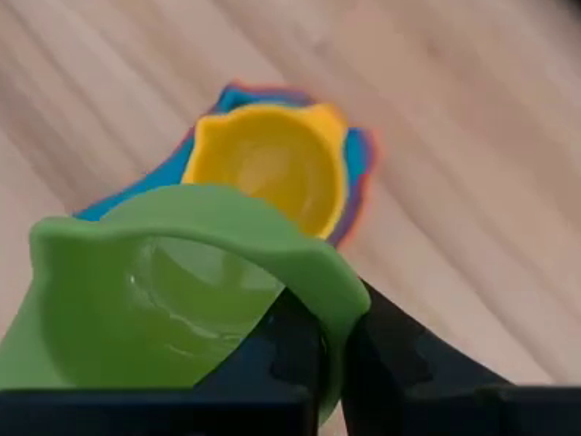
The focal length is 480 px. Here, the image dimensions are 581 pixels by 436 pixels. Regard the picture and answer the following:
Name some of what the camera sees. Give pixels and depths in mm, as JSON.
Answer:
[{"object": "yellow cup", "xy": [264, 167], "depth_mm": 210}, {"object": "green cup", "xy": [177, 291], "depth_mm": 124}]

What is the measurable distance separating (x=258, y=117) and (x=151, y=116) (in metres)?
0.093

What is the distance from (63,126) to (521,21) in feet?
0.837

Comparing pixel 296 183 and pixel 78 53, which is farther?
pixel 78 53

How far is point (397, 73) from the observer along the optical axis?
251 millimetres

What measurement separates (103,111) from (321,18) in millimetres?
132

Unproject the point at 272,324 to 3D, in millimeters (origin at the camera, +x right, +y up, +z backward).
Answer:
(-3, -17, -77)

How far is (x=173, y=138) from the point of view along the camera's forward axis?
0.870ft

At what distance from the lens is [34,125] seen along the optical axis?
0.272 metres

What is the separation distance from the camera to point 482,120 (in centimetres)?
24.9

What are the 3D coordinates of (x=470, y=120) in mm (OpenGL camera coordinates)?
(94, 51, -250)

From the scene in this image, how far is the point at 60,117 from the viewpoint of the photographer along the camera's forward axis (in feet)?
0.887

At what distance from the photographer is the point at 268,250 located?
8.5 cm

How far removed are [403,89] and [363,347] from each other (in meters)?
0.202

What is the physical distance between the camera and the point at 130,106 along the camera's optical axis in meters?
0.266

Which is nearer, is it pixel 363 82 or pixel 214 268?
pixel 214 268

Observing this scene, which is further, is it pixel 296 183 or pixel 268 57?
pixel 268 57

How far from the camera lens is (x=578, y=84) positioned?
24.3cm
